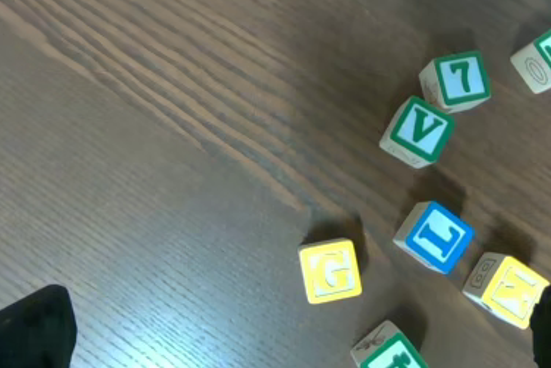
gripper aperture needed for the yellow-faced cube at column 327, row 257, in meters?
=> 0.030
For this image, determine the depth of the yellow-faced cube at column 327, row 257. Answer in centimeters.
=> 26.3
